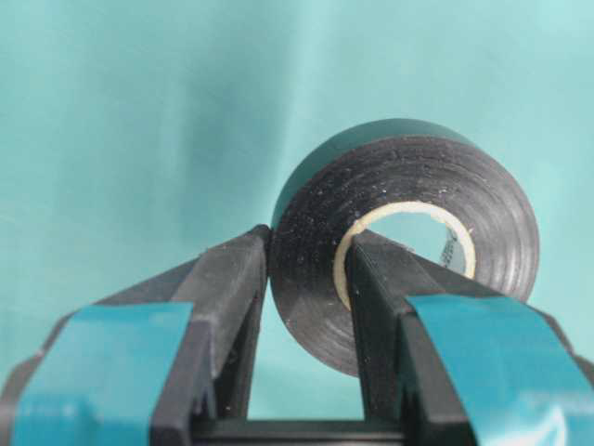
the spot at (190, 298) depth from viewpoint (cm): 9.4
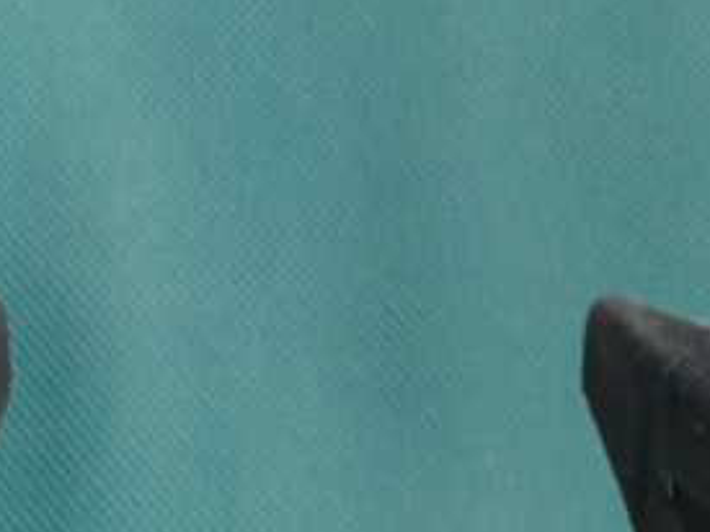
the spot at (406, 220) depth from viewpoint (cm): 23.8
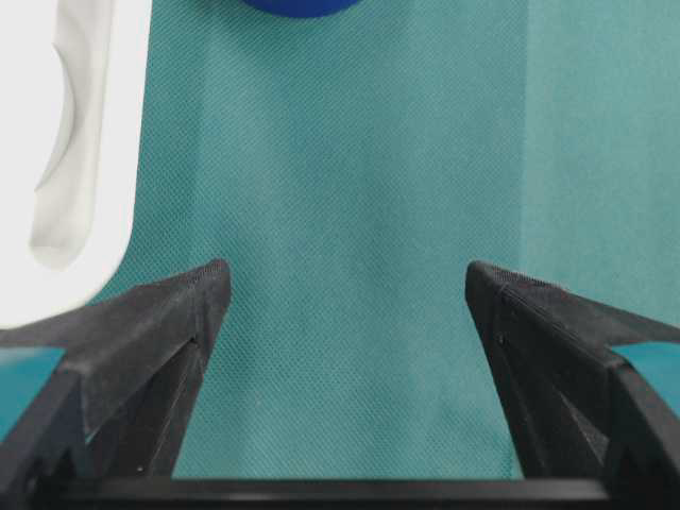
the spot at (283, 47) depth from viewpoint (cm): 24.0
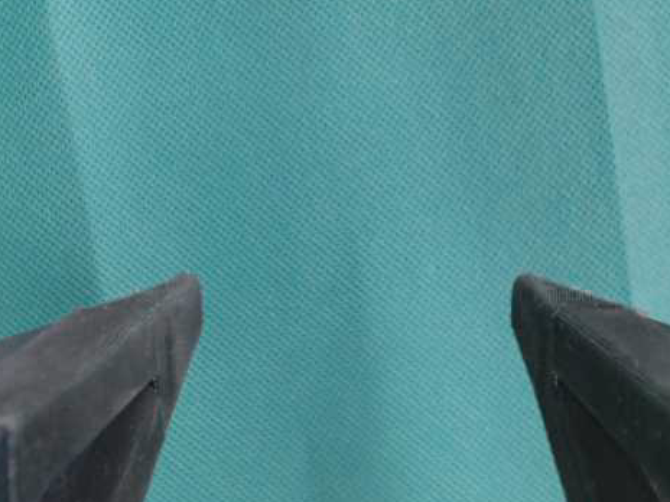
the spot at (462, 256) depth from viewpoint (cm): 20.3
